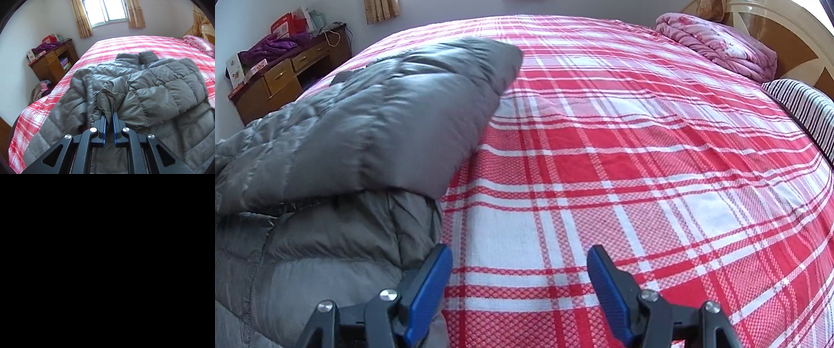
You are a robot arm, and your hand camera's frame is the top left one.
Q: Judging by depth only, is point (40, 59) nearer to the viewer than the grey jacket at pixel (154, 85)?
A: no
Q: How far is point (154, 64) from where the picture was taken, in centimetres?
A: About 27.5 centimetres from the camera.
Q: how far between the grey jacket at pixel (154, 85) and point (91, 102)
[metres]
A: They're about 0.140 metres apart.
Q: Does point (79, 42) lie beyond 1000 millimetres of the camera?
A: yes
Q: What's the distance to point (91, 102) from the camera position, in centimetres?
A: Depth: 18.3 centimetres.
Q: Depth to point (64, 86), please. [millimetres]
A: Roughly 370 millimetres.
